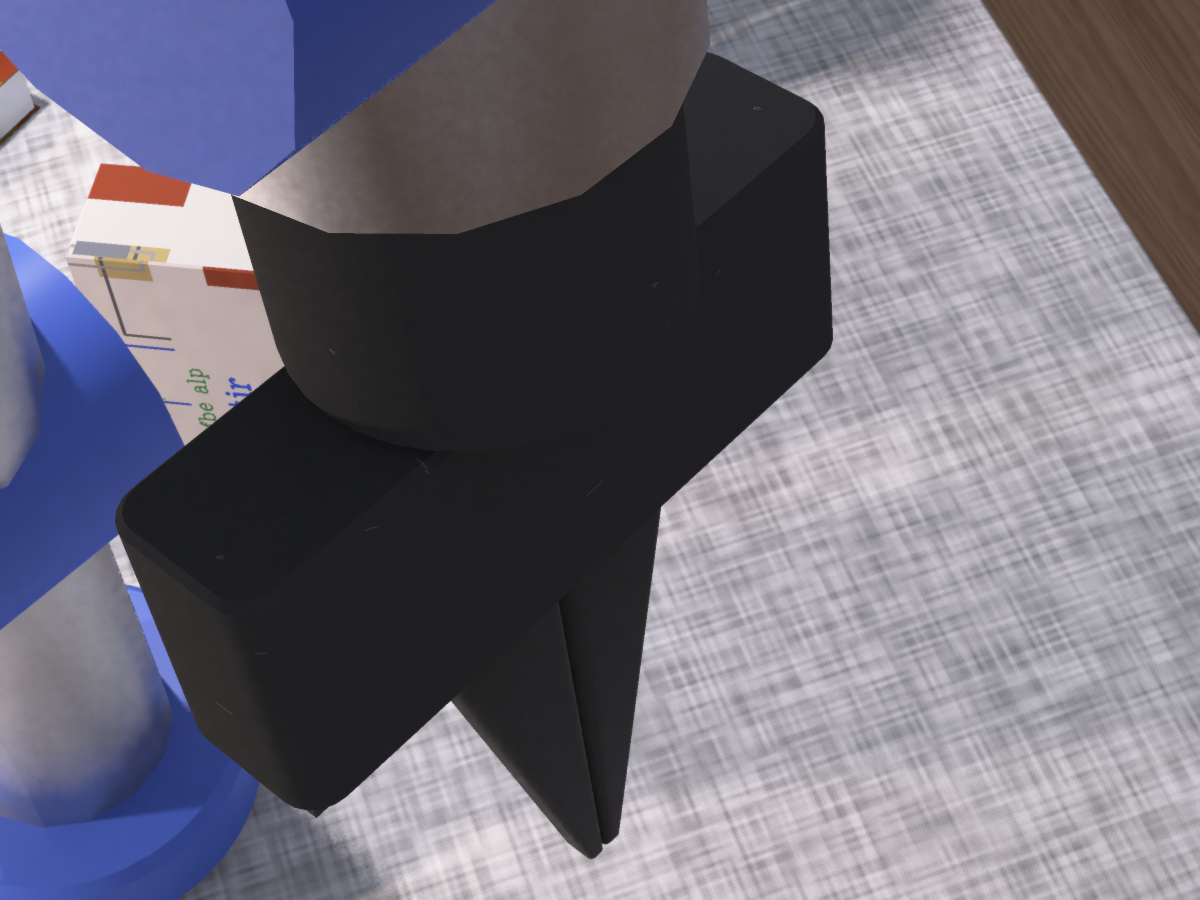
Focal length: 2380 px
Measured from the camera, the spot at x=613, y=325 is 13 inches away.
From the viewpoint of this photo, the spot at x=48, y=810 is 32 inches away.
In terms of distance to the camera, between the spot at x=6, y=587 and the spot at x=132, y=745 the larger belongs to the spot at x=132, y=745.
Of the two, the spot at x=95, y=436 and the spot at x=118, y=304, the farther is the spot at x=118, y=304.
